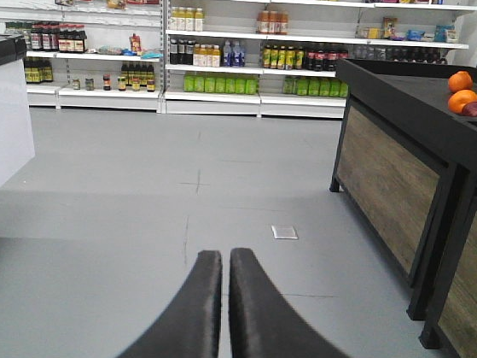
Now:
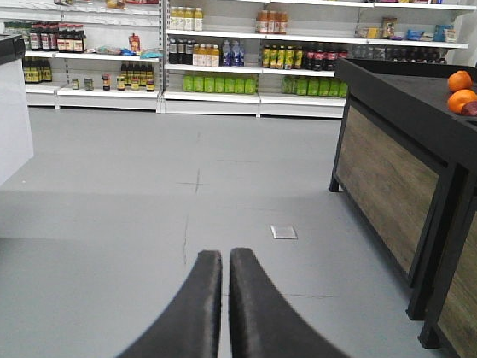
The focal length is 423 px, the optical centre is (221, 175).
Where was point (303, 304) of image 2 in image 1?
[303, 304]
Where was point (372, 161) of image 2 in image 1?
[373, 161]
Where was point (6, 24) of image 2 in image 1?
[7, 24]
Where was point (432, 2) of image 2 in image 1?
[432, 2]
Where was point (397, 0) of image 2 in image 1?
[397, 0]
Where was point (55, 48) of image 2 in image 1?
[56, 48]
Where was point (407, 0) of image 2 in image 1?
[408, 0]
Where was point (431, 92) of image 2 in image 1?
[431, 93]
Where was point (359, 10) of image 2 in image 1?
[360, 11]
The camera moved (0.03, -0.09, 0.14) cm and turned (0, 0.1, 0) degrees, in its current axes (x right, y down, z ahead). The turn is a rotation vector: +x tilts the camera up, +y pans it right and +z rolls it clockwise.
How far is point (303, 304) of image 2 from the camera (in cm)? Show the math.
Same point in image 1: (303, 304)
Lens distortion: small
With the camera's turn undone = (303, 304) rotated by (0, -0.1, 0) degrees = (302, 304)
Parallax in x = 302 − 303 = -1 px, too small to triangulate
Depth ≈ 157.5 cm
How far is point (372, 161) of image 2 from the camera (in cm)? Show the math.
Same point in image 1: (373, 161)
Lens distortion: small
With the camera's turn undone = (373, 161) rotated by (0, -0.1, 0) degrees = (372, 161)
Parallax in x = 372 − 372 = 0 px, too small to triangulate
Depth ≈ 191.4 cm
